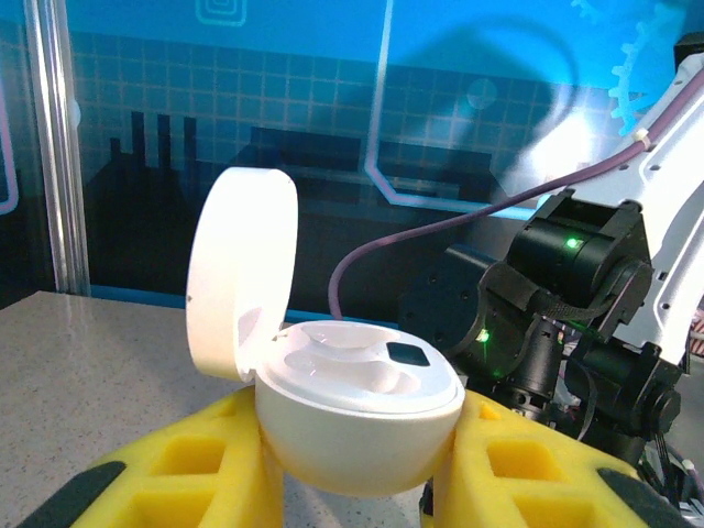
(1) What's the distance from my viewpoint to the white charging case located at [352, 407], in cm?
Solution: 6.5
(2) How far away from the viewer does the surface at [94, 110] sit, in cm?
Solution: 67.8
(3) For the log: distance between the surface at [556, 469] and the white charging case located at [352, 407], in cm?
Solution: 3.1
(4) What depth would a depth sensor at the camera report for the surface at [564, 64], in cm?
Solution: 61.3
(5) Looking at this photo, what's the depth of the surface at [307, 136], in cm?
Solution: 67.0
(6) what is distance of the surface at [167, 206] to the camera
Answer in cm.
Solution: 71.8
